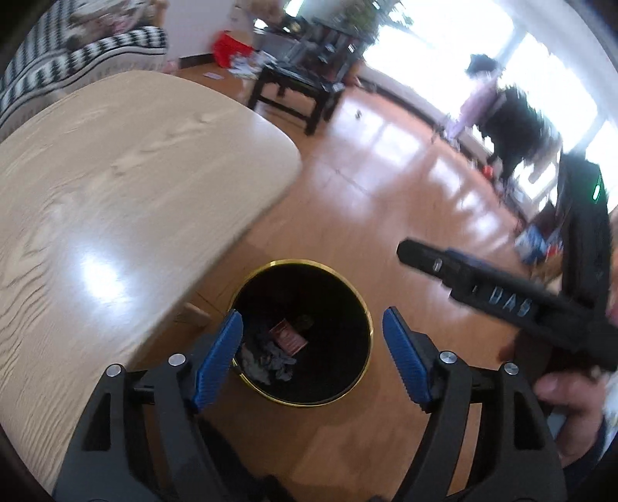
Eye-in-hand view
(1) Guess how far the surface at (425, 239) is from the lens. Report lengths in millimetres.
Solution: It's about 1056mm away.
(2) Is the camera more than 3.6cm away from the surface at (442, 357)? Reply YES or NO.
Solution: YES
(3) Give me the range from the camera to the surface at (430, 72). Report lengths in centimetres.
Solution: Maybe 210.2cm.
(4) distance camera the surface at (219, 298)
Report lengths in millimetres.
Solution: Depth: 579mm.
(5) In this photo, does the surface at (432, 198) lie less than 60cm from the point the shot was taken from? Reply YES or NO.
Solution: NO
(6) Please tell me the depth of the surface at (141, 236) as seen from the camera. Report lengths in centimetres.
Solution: Looks like 14.5cm.
